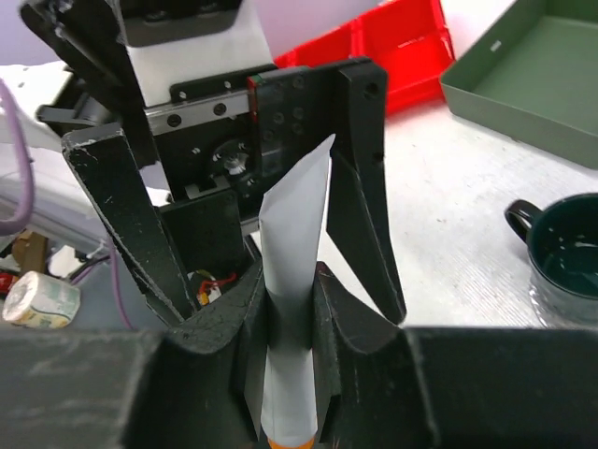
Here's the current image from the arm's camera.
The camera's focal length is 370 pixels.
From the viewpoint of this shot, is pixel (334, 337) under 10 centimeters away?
Yes
